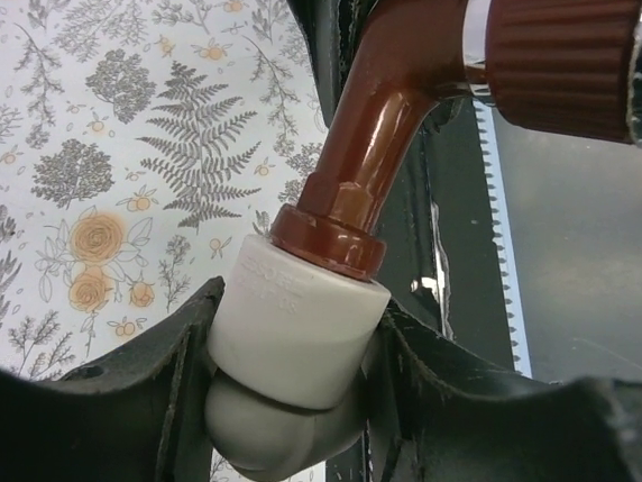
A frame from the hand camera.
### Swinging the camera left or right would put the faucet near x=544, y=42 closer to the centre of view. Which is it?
Right.

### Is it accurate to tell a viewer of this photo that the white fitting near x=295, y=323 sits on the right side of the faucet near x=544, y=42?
No.

